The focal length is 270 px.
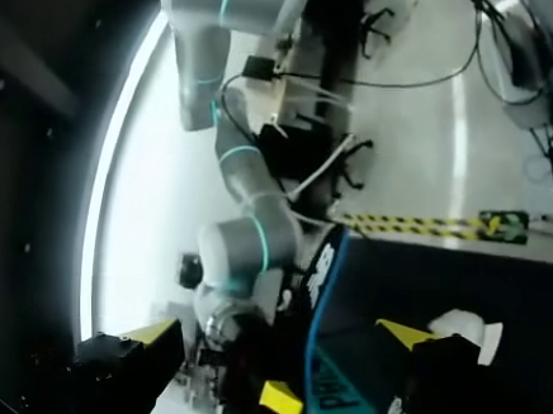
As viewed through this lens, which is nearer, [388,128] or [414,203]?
[414,203]

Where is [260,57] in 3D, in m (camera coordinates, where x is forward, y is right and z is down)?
(3.010, -0.204, -1.895)

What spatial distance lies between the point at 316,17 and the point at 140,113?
2413 mm

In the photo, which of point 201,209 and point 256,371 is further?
point 201,209

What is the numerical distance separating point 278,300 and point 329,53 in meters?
3.55

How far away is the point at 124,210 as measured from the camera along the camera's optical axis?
2857 millimetres

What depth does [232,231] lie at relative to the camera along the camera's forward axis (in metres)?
0.43

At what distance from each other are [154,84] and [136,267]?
2.33 meters

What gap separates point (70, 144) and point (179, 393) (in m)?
3.48

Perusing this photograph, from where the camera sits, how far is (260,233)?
1.418ft

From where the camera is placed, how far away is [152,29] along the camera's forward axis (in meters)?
2.53

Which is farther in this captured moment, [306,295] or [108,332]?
[108,332]

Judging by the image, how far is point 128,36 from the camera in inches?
98.71

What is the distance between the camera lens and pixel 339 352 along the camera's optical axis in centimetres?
67.9

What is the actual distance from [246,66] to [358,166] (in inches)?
70.45

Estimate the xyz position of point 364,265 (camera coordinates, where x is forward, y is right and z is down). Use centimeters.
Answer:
(68.7, 23.9, 15.6)

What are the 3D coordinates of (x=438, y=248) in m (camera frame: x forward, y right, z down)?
(0.453, 0.317, 0.078)

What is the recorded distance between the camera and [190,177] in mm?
3009

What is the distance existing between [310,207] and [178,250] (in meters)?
1.62

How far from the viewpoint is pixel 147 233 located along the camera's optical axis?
2.90 meters

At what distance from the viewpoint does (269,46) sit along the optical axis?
3.28 metres

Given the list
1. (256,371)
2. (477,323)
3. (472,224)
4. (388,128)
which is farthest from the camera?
(388,128)

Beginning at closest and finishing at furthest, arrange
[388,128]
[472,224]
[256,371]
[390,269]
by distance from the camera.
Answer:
[256,371] → [390,269] → [472,224] → [388,128]
